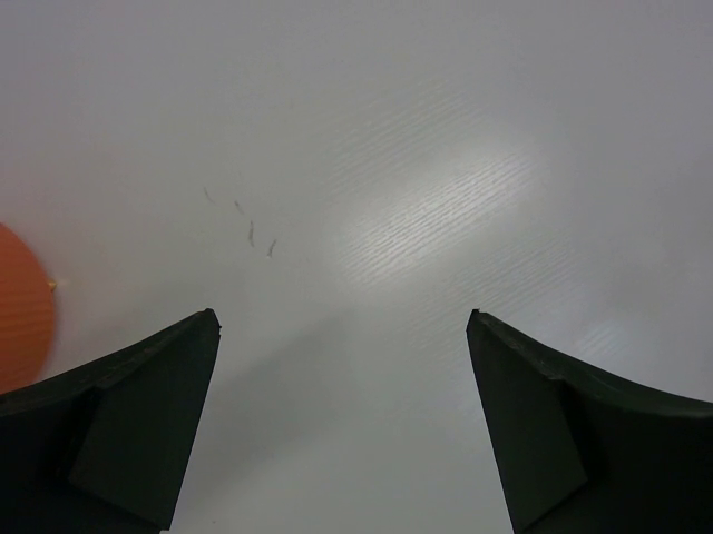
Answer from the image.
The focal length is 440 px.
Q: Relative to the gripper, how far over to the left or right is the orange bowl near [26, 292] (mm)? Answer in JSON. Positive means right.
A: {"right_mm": -175}
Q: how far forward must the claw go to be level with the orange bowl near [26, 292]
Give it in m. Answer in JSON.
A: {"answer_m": 0.061}
